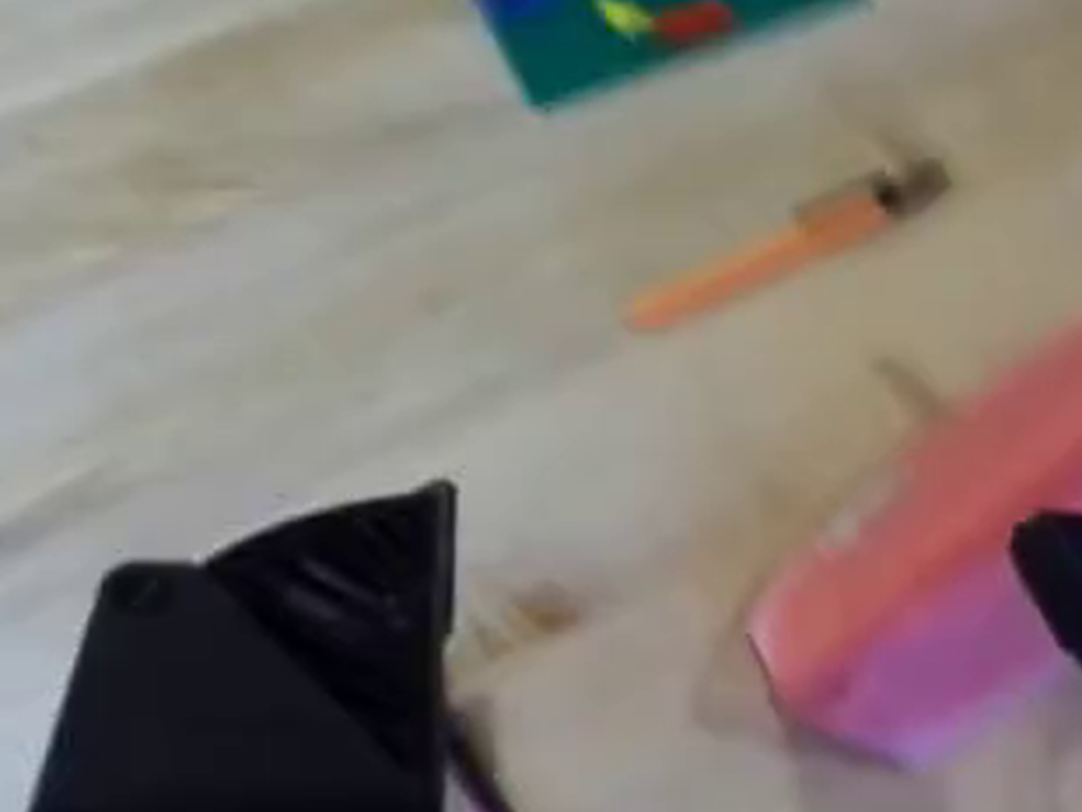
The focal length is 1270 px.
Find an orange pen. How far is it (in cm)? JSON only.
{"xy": [842, 218], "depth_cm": 50.7}
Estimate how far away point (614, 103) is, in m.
0.532
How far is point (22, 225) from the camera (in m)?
0.524
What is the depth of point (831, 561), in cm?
39.9
